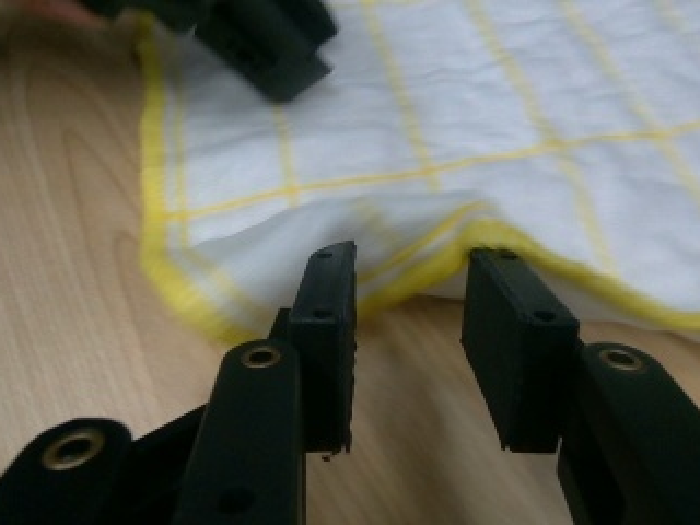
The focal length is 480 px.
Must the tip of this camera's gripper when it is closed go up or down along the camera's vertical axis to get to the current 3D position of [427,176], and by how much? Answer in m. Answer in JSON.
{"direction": "up", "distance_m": 0.037}

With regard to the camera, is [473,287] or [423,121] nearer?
[473,287]

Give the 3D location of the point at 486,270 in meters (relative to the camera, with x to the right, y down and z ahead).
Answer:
(0.026, 0.001, 0.089)

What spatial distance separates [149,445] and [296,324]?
0.026m

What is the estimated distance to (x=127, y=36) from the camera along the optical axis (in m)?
0.189

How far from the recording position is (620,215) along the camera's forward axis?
15.0cm

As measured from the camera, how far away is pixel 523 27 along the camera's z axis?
7.87 inches

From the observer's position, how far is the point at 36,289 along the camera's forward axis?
13.7 cm

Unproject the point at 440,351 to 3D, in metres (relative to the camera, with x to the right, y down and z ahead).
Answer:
(0.025, 0.025, 0.131)

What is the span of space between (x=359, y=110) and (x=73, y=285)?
10.7cm

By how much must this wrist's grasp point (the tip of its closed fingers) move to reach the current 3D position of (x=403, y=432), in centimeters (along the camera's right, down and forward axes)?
(0.1, 3.5, 0.8)

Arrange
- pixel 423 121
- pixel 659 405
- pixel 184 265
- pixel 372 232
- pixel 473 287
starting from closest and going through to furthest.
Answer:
pixel 659 405, pixel 473 287, pixel 372 232, pixel 184 265, pixel 423 121

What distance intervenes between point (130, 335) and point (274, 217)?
51 millimetres

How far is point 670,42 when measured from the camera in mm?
199

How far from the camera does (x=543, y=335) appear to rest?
72 mm

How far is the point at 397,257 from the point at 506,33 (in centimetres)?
13.8

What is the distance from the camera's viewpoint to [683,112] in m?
0.178

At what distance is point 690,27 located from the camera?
0.205 metres

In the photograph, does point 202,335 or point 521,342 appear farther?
point 202,335

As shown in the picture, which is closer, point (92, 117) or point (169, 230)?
point (169, 230)

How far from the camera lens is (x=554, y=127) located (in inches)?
6.64

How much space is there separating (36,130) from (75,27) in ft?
0.182

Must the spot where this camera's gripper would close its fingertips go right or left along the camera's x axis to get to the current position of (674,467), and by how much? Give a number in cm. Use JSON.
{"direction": "right", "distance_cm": 2.3}

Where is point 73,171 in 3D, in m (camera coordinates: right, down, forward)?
(-0.090, -0.030, 0.157)

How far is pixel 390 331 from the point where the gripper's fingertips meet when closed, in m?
0.024

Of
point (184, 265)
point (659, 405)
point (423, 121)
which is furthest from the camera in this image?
point (423, 121)

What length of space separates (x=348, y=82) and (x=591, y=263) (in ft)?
0.350
